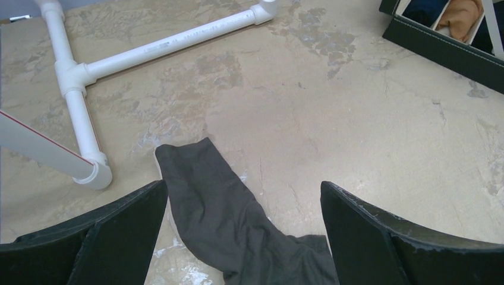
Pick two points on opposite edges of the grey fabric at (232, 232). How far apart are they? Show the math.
Actual size ~ 9.6 cm
Edge pixels: (207, 263), (258, 202)
Apparent size = sqrt((258 - 207)**2 + (263 - 202)**2) = 80 px
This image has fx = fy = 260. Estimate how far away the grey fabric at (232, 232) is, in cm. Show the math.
Depth = focal length * actual size / apparent size = 260 * 9.6 / 80 = 31.2 cm
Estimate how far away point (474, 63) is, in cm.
42.2
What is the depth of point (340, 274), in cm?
11.3
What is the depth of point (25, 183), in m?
0.37
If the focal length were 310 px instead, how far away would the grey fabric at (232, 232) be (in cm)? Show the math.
Depth = focal length * actual size / apparent size = 310 * 9.6 / 80 = 37.2 cm
